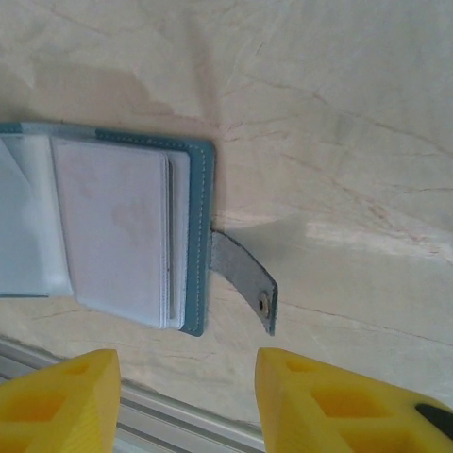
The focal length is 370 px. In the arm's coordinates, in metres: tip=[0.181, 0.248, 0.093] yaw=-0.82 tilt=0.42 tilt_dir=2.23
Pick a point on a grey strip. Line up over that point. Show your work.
Grey strip: at (232, 260)
Going straight down, the gripper lands at: (261, 236)
Error right in the image ≈ -0.011 m
Error up in the image ≈ -0.010 m
Image right, in the arm's axes = (cos(yaw), sin(yaw)) = (cos(-0.82), sin(-0.82)) = (0.682, -0.731)
Image up, in the arm's axes = (-sin(yaw), cos(yaw)) = (0.731, 0.682)
Move = error right * image right + error up * image up = -0.011 * (0.682, -0.731) + (-0.010) * (0.731, 0.682) = (-0.015, 0.001) m
New position = tip + move = (0.181, 0.248) + (-0.015, 0.001) = (0.166, 0.249) m
Distance to move = sqrt((-0.015)^2 + 0.001^2) = 0.015 m
Lined up already (within 0.02 m)? 0.015 < 0.02, so yes
